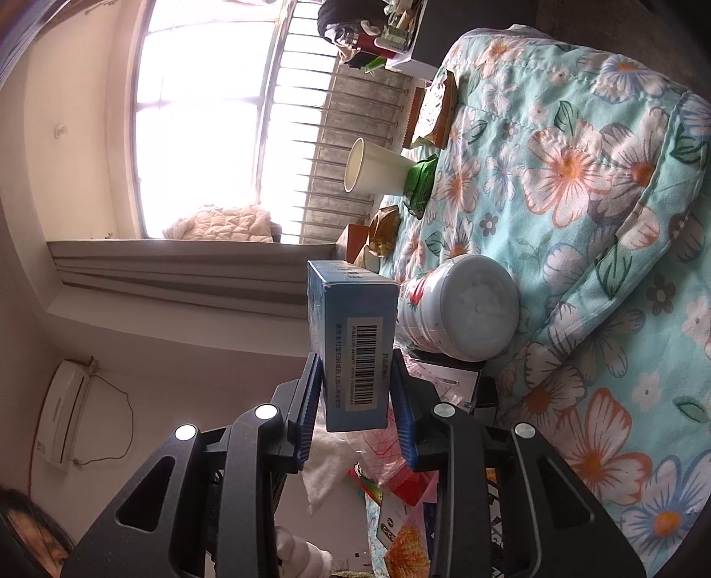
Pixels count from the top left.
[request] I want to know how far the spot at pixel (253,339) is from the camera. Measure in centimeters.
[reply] 141.3 cm
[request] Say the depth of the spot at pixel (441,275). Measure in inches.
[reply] 6.1 in
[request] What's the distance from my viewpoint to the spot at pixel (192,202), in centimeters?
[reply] 229.4 cm
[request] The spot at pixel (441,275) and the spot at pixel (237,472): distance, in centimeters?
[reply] 14.1 cm
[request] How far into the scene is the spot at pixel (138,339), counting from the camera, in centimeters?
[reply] 120.7 cm
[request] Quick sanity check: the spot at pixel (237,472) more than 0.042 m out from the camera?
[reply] yes
